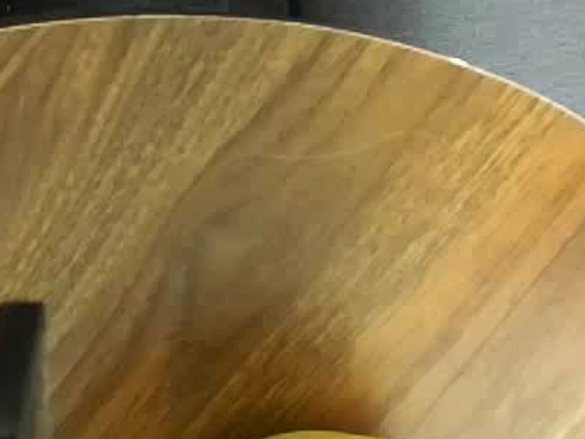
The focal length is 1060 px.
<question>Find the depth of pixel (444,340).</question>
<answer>Approximately 441mm</answer>
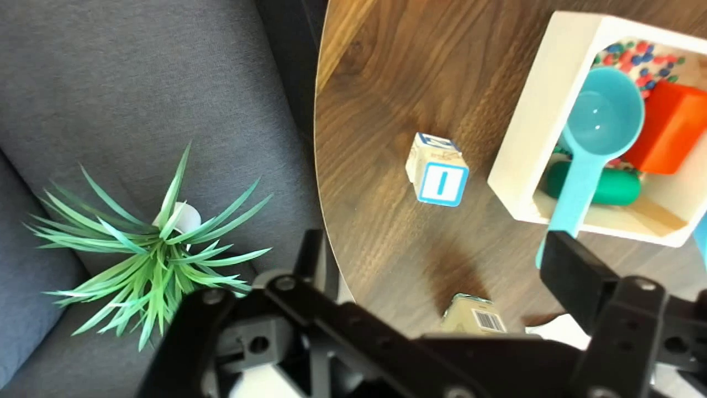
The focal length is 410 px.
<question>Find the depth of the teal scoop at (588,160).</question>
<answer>Approximately 273mm</answer>
